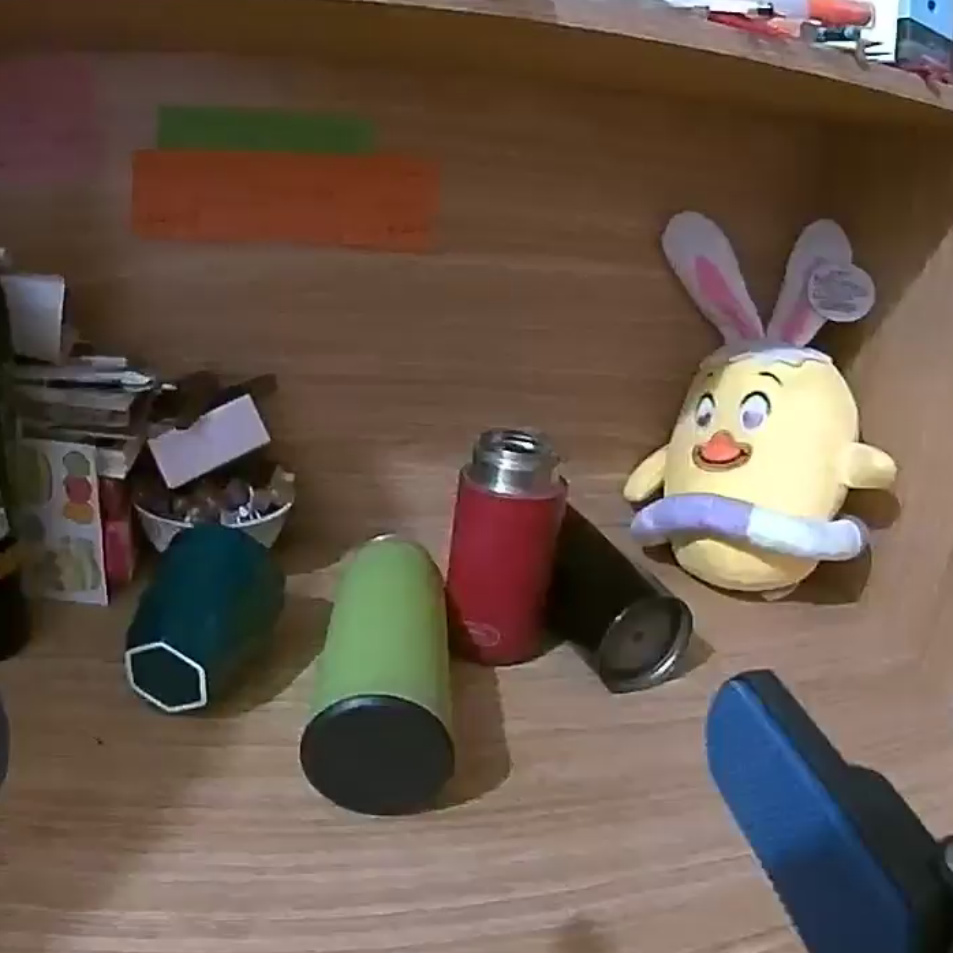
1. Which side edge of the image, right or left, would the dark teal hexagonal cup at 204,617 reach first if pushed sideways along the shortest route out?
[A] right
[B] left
[B] left
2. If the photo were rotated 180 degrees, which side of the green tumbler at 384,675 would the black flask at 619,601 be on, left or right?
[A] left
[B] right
[A] left
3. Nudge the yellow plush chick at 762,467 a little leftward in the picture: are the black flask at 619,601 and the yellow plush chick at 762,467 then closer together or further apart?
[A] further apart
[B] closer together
[B] closer together
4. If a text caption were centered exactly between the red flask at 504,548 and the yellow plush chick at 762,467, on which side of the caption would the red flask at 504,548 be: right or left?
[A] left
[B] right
[A] left
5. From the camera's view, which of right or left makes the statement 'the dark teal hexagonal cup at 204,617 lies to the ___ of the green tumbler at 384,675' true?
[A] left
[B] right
[A] left
